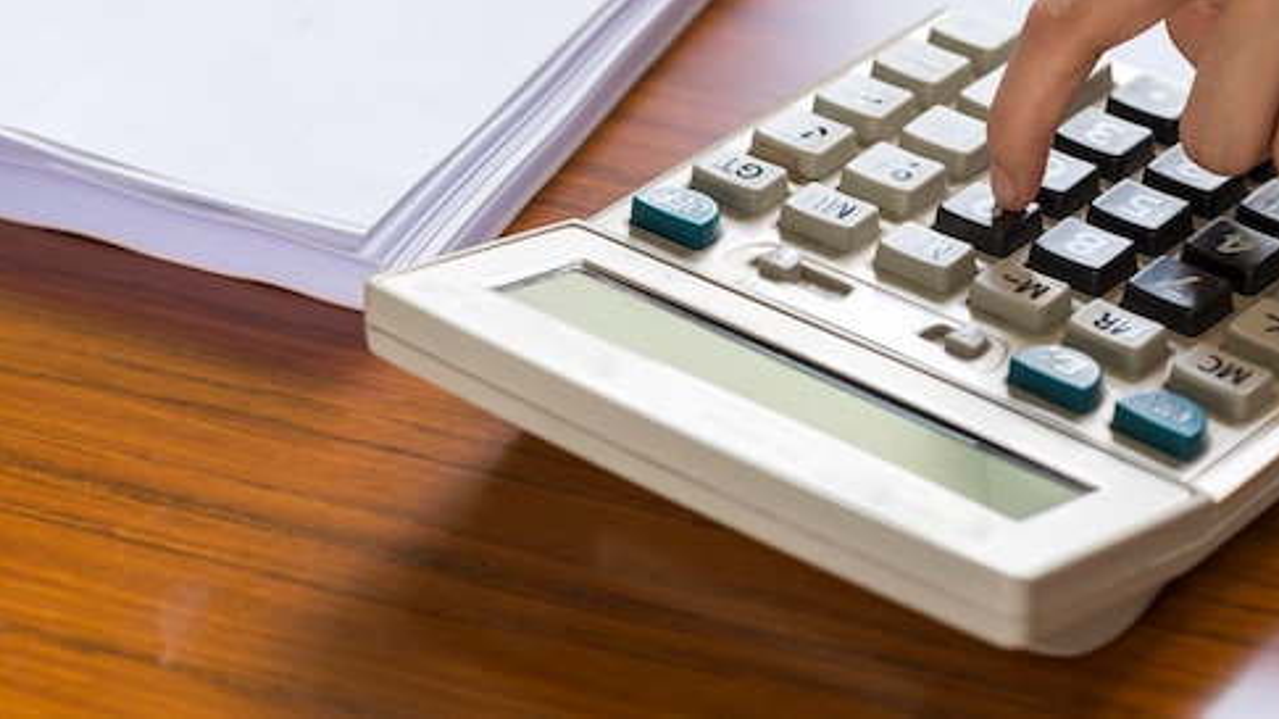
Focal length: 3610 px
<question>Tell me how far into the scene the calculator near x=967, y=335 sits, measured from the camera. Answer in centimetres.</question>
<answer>66.0</answer>
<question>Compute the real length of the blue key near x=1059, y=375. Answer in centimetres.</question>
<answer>1.6</answer>
